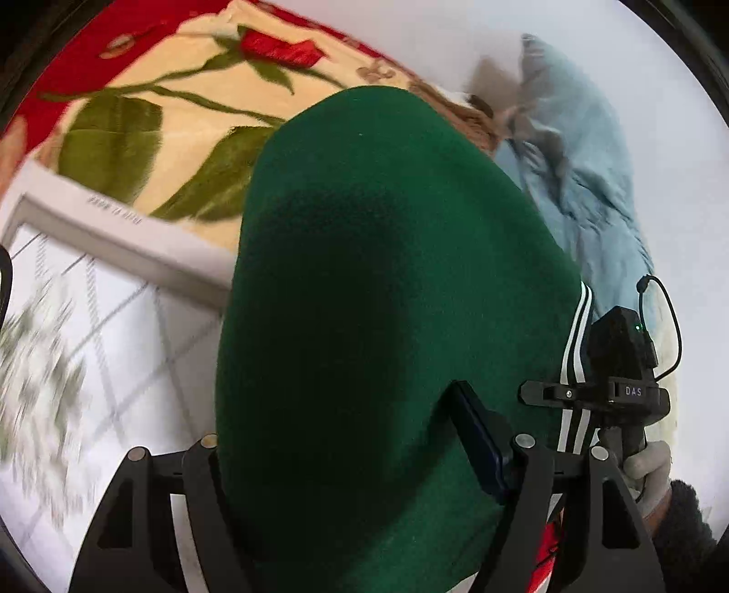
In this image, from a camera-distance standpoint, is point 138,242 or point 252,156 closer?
point 138,242

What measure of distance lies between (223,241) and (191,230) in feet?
0.090

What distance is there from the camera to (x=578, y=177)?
15.93 inches

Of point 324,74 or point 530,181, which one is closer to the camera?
point 324,74

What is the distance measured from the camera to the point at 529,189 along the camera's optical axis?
17.88 inches

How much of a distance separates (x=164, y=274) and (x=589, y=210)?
2.312ft

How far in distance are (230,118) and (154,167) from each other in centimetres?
9.7

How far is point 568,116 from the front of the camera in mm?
336

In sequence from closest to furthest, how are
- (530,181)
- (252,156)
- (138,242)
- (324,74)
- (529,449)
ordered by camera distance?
1. (529,449)
2. (138,242)
3. (252,156)
4. (324,74)
5. (530,181)

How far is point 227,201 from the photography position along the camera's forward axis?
19.3 centimetres

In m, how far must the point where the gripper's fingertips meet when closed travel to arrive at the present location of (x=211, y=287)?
0.127

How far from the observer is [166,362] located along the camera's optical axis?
144mm

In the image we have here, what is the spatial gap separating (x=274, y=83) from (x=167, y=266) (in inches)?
10.64

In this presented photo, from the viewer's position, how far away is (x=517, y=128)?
0.430m

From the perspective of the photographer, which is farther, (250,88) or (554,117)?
(554,117)

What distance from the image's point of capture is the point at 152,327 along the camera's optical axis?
14.2cm

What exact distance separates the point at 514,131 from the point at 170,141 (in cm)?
60.7

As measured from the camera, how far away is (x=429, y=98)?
47.6 centimetres

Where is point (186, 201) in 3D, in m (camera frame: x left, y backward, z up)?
(0.141, -0.171, 0.085)

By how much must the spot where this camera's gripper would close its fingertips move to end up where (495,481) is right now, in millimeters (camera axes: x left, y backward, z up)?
(-35, 71, -12)

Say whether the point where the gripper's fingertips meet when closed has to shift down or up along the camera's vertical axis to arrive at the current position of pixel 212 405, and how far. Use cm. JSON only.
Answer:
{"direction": "down", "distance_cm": 2.8}

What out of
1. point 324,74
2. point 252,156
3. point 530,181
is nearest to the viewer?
point 252,156

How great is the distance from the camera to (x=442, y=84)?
543 millimetres

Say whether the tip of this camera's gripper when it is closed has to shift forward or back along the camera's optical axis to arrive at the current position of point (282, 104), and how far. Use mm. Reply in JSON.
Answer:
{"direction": "forward", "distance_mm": 117}

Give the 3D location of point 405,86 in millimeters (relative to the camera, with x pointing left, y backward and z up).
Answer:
(-82, -450, 480)

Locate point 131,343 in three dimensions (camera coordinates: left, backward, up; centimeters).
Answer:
(15.1, -13.0, -2.1)

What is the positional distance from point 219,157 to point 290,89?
0.163 meters
